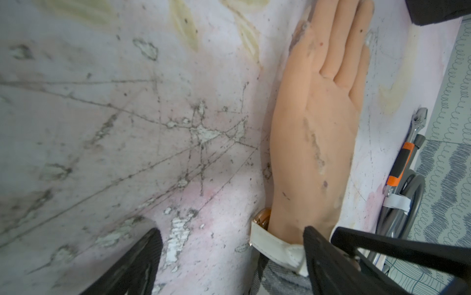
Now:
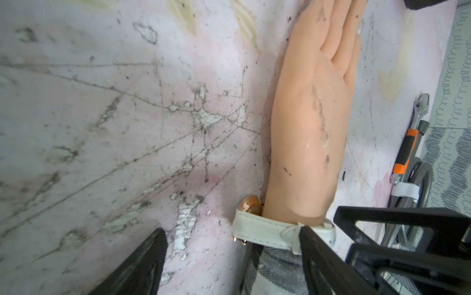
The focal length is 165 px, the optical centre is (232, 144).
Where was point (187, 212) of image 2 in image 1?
[180, 225]
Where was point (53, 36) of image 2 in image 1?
[49, 53]
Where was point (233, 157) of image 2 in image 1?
[229, 172]
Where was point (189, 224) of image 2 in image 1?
[182, 237]
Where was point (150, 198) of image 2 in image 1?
[143, 213]
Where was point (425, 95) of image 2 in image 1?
[423, 110]
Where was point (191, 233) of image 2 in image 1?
[183, 246]
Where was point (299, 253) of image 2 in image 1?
moved
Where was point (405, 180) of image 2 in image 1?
[398, 192]
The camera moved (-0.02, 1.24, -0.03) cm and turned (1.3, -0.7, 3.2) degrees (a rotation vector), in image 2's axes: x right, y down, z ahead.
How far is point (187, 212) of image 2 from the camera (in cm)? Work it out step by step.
In image 1: (180, 225)
Lens distortion: small
Corrected for the turn = (180, 225) rotated by (-1.3, 0.7, -3.2) degrees = (186, 232)
Parallax in y = 232 - 212 = 20 px
Pixels from centre = 232 - 144 = 88 px
Depth = (focal length * move down - pixels from centre * move ahead) / parallax = (165 * 1.24 - 88 * (-0.03)) / 20 = (204.6 - (-2.64)) / 20 = 207.24 / 20 = 10.4 cm
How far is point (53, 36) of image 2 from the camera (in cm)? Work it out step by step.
In image 1: (49, 53)
Lens distortion: small, but non-square pixels can throw off triangulation
Depth: about 6.3 cm
